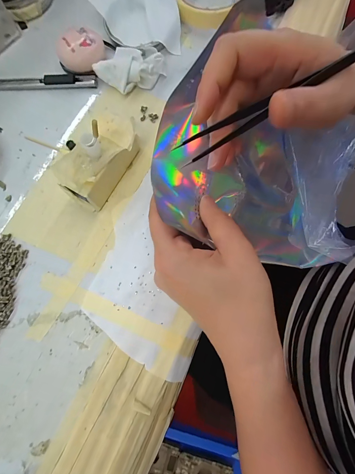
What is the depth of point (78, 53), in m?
0.236
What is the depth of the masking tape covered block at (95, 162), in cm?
21.2
